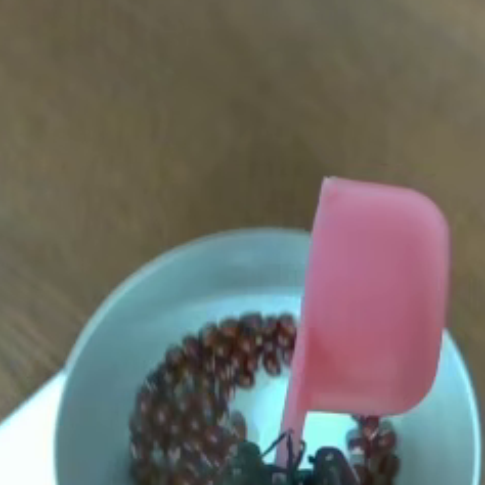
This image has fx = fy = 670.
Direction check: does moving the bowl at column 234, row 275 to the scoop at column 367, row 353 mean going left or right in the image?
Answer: Right.
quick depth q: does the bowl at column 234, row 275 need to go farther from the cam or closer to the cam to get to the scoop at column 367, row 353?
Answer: Closer.
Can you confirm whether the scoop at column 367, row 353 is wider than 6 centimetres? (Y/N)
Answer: N.
